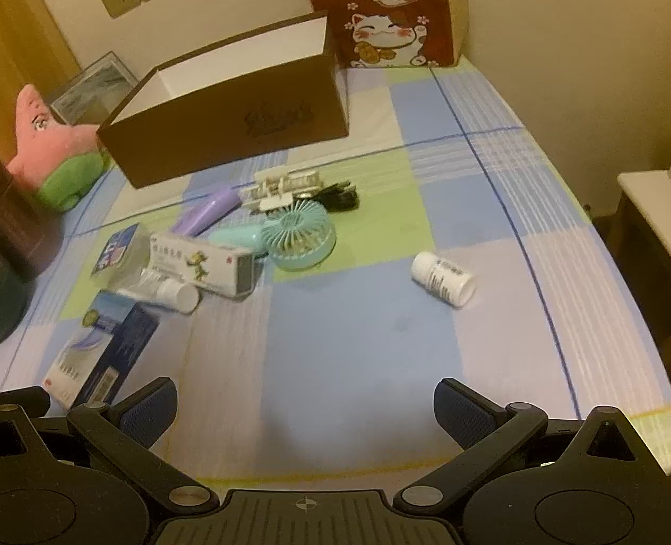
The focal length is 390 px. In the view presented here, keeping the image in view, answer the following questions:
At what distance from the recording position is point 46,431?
0.221 feet

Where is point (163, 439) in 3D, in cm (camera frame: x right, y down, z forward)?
(-13.5, 13.2, 27.5)

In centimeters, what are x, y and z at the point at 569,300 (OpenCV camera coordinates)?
(18.3, 2.0, 27.1)

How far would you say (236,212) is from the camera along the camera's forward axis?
449 millimetres

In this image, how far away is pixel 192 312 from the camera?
14.16 inches

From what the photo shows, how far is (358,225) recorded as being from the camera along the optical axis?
1.254 feet

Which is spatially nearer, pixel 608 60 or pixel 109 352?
pixel 109 352

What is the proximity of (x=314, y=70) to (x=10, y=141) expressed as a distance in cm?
57.5

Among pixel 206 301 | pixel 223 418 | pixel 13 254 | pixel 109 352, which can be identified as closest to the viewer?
pixel 223 418

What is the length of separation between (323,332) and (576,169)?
1060mm

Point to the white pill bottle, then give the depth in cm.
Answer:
(443, 278), 28.6 cm

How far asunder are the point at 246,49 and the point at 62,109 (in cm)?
40.8

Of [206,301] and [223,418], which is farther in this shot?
[206,301]

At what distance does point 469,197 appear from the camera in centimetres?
37.1

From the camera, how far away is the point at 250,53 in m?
0.615

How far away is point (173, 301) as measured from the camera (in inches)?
13.53

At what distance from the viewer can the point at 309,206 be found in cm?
36.3

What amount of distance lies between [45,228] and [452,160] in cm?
58.3
